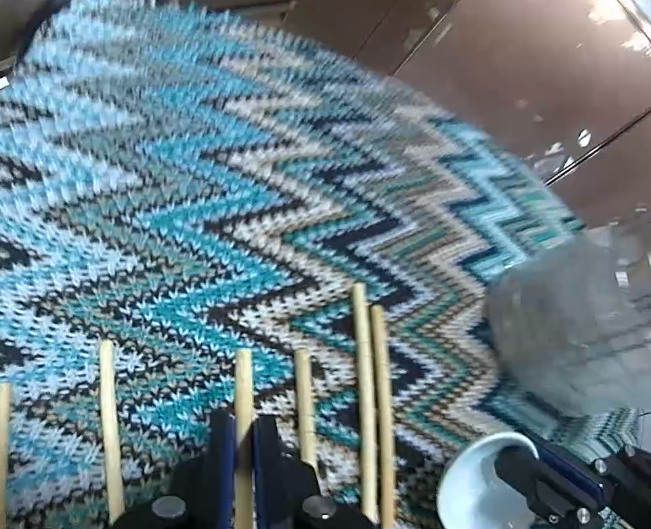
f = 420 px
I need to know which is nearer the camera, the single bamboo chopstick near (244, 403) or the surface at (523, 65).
the single bamboo chopstick near (244, 403)
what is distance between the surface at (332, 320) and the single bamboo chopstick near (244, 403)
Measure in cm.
6.3 cm
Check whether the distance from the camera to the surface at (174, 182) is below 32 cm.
yes
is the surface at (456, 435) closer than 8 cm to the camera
no
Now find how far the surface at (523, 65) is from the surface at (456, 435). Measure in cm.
89.0 cm
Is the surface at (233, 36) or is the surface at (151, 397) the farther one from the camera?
the surface at (233, 36)
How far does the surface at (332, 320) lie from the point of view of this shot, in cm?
18.2 cm
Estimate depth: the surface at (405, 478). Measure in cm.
16.7 cm
